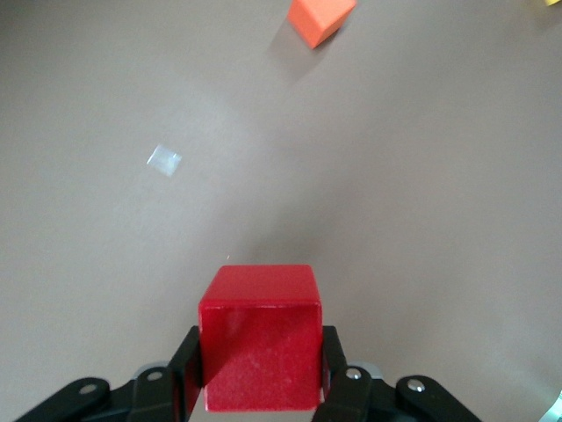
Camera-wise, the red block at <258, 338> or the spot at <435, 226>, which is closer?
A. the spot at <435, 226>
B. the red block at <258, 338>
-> B
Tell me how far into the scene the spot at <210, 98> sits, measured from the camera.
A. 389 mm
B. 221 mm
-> A
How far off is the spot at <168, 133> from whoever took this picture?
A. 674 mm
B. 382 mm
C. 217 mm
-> B
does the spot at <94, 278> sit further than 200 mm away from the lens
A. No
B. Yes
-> B
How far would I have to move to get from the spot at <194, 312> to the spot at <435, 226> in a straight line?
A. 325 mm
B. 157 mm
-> A
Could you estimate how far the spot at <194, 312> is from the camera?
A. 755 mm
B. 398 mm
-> B
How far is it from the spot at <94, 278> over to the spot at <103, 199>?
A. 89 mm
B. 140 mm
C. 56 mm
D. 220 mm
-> A
